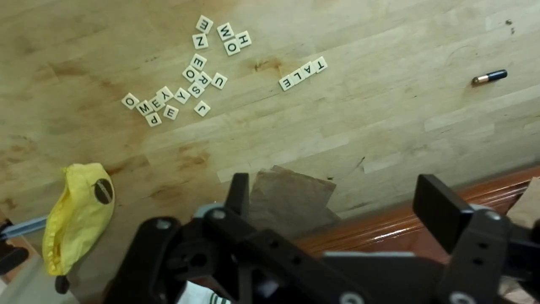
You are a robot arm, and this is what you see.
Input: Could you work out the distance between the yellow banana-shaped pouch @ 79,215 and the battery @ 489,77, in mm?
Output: 680 millimetres
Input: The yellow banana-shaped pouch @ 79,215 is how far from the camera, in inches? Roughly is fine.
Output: 19 inches
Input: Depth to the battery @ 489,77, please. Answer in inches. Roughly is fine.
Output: 20 inches
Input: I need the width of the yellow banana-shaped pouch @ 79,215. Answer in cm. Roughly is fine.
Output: 9 centimetres
